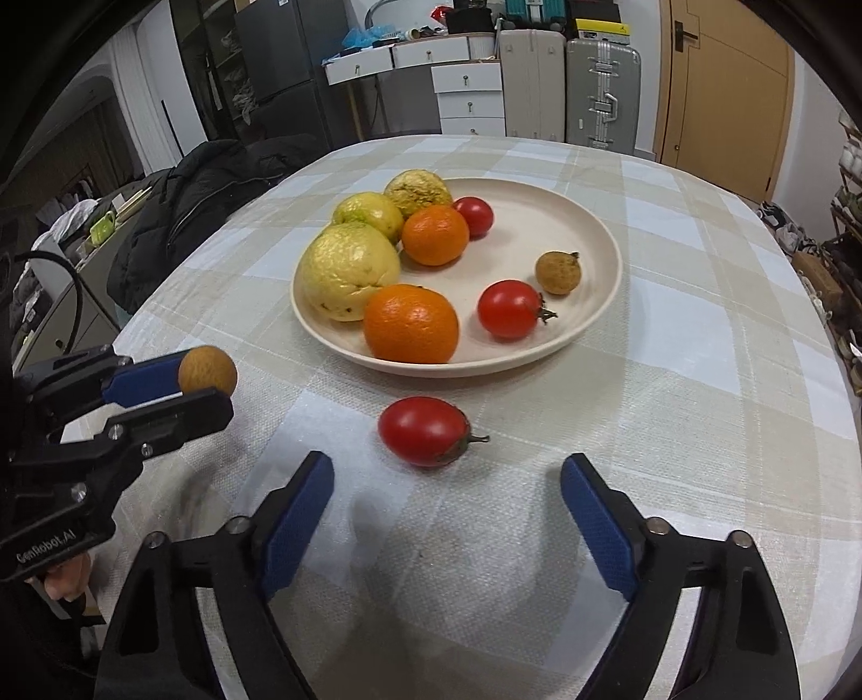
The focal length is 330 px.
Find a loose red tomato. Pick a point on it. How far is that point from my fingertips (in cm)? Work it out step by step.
Where the fingertips would meet: at (449, 463), depth ≈ 12.9 cm
Loose red tomato: at (424, 431), depth ≈ 11.4 cm
Forward = object depth - fingertip depth = 11.4 - 12.9 = -1.5 cm
Right of the fingertips ≈ -0.9 cm
Down from the fingertips ≈ -1.6 cm
Total distance = sqrt(forward^2 + right^2 + down^2) = sqrt((-1.5)^2 + (-0.9)^2 + (-1.6)^2) = 2.4 cm
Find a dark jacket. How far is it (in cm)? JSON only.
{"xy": [183, 216], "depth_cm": 50.9}
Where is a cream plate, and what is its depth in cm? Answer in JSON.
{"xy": [586, 216], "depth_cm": 19.1}
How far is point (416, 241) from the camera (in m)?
0.181
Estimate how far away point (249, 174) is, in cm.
65.0
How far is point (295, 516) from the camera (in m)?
0.080
